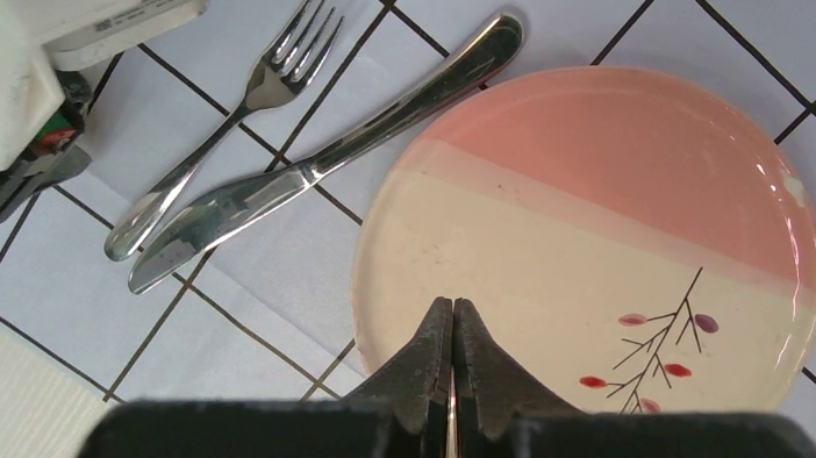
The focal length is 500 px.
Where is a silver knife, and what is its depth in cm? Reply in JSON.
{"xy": [237, 204], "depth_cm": 23.5}
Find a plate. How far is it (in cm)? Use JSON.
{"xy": [593, 202], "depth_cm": 22.0}
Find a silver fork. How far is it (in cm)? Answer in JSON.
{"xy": [281, 74], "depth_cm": 22.0}
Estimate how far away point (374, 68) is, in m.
0.217
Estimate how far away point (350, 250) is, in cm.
24.0
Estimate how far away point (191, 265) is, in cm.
24.6
